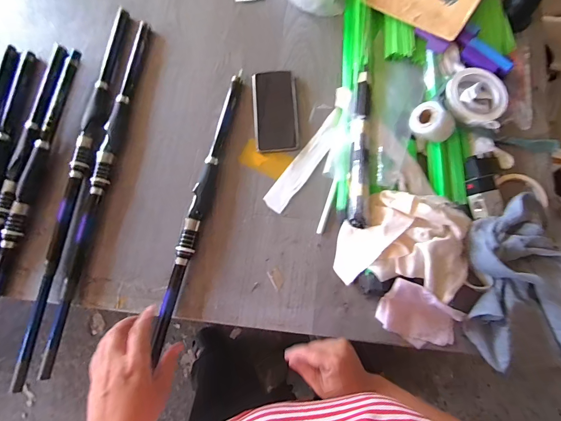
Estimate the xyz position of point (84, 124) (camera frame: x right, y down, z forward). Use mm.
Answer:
(-350, -155, 616)

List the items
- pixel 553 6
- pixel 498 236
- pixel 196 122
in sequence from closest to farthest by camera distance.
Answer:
pixel 498 236 → pixel 196 122 → pixel 553 6

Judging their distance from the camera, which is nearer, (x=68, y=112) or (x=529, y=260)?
(x=529, y=260)

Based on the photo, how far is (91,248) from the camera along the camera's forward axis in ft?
1.901

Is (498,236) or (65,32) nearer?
(498,236)

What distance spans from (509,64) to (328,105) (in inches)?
12.66

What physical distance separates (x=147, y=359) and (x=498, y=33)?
758 millimetres

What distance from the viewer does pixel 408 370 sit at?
3.838ft

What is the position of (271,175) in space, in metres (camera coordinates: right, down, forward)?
(-0.014, -0.062, 0.578)

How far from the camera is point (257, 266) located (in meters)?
0.540

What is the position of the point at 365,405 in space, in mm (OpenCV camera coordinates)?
(80, 181, 292)

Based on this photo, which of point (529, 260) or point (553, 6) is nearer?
point (529, 260)

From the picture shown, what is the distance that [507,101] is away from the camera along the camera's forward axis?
0.524 meters

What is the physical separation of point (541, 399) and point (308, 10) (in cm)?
150.7

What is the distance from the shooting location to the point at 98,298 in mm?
556

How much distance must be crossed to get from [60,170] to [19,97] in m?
0.168

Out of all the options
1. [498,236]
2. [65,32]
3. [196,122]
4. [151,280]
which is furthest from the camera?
[65,32]

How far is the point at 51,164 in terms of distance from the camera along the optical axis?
2.037 feet

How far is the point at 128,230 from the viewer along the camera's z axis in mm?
580

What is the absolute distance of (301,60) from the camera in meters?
0.625

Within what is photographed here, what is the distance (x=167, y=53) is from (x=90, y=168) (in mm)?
265

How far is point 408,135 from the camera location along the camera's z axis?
525mm

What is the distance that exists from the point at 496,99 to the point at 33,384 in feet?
5.603
